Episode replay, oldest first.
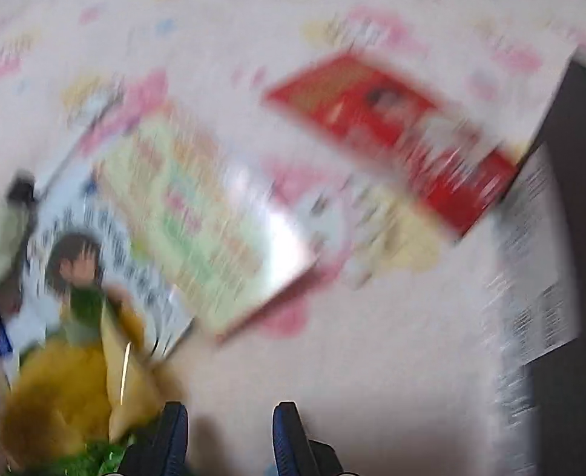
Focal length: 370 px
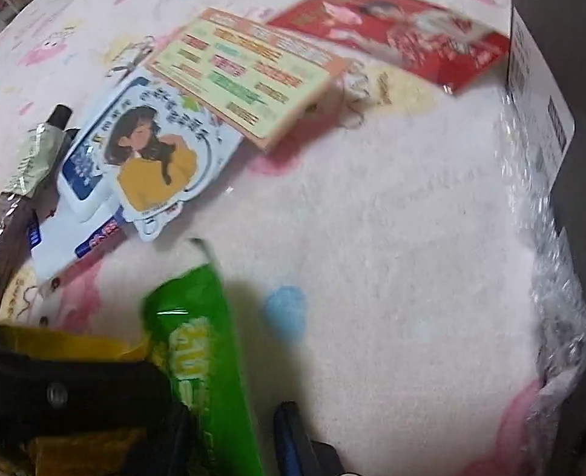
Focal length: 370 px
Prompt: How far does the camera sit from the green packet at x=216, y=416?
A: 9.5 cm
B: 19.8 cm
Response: A: 9.5 cm

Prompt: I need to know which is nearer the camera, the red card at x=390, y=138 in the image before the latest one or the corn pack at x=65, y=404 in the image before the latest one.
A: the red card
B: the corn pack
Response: B: the corn pack

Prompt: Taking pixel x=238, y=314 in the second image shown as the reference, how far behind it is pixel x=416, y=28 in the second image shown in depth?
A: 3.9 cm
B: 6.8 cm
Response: B: 6.8 cm

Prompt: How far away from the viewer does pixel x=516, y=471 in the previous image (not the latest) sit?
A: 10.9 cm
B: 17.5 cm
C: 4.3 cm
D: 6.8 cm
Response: A: 10.9 cm

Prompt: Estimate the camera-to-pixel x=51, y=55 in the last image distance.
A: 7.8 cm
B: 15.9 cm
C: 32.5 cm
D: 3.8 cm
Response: C: 32.5 cm

